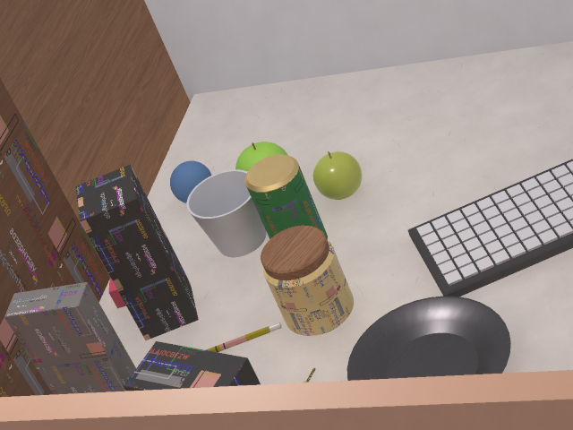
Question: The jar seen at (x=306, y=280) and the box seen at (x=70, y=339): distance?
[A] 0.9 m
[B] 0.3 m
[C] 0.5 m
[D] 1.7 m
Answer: B

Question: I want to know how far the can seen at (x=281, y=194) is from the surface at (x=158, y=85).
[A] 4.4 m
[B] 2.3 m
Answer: B

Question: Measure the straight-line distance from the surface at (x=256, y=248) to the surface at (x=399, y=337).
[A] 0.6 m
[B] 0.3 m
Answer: B

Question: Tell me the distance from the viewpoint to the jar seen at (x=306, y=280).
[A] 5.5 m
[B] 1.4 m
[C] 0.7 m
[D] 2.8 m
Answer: B

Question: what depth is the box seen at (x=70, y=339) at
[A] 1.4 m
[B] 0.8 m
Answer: A

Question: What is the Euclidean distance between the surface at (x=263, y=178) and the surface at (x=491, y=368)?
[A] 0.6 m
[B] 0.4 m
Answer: B

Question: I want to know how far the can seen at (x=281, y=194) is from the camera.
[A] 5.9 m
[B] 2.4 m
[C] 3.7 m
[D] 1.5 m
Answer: D

